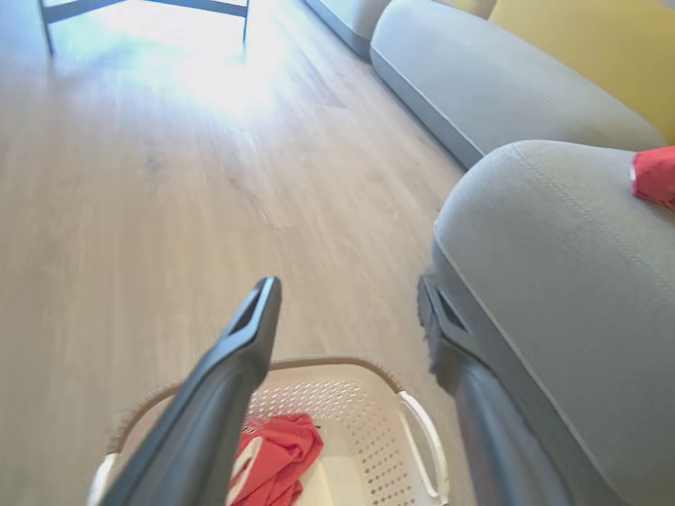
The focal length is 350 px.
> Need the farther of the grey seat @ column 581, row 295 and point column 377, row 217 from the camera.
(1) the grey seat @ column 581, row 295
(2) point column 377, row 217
(2)
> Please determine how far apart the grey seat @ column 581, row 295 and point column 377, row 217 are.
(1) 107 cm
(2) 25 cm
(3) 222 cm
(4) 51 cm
(4)
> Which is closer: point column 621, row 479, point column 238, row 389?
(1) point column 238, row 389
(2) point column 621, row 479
(1)
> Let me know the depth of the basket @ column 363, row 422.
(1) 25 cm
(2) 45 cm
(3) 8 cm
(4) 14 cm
(2)
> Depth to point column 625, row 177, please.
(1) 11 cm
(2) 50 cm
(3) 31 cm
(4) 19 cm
(2)
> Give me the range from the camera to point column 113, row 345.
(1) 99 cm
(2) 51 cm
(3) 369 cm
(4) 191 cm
(2)
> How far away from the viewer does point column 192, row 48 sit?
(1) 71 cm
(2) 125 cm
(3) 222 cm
(2)
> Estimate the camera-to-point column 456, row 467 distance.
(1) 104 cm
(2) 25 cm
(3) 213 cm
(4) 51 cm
(4)
